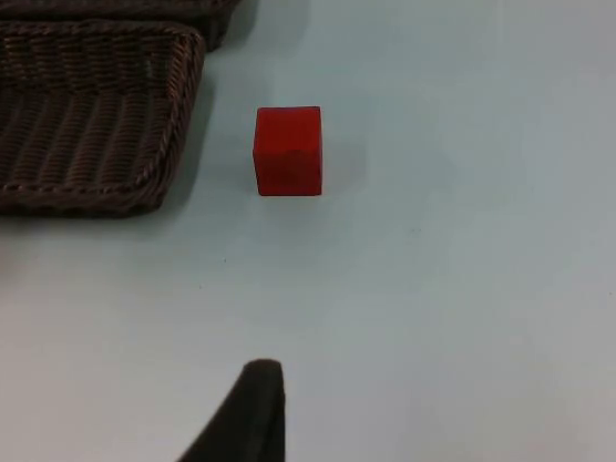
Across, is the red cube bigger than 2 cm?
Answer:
Yes
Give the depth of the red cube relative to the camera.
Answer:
48.2 cm
